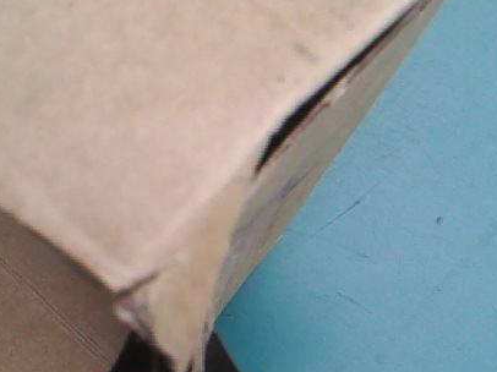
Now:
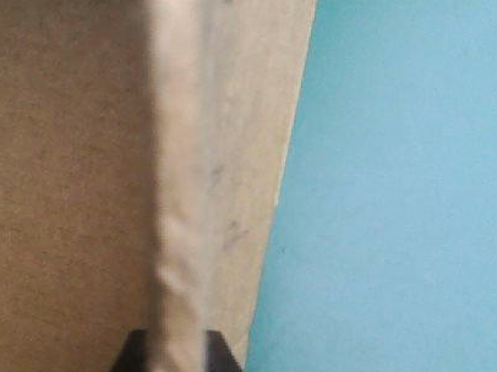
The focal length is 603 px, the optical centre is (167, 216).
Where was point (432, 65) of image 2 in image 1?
out of view
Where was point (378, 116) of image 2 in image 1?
out of view
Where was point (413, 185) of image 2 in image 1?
out of view
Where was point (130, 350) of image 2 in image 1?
on the gripper
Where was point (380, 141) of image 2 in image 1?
out of view
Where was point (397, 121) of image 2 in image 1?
out of view
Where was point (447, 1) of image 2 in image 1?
out of view
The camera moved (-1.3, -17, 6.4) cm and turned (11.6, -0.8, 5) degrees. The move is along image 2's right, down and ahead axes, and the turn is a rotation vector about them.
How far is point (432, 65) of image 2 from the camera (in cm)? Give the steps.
Match in image 1: out of view, so can't triangulate
Depth by eye: about 31.5 cm
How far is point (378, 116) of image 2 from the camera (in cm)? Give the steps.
Match in image 1: out of view, so can't triangulate
Depth by eye: about 30.9 cm
